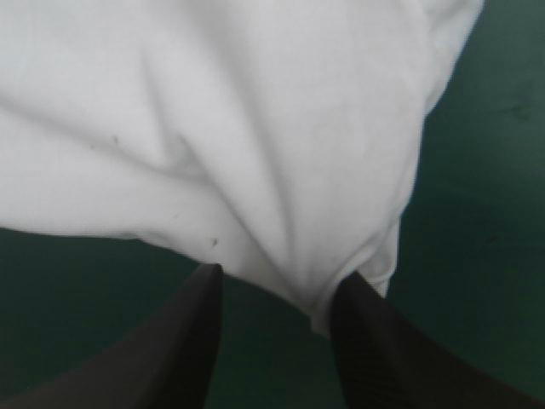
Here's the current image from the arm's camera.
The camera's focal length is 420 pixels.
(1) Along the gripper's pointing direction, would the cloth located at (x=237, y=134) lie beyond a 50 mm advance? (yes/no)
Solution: No.
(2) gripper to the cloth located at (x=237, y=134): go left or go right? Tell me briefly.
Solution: Hmm, left.
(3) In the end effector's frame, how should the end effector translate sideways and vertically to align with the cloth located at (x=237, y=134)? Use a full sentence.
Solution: It's 12 mm left and 41 mm up in the gripper's frame.
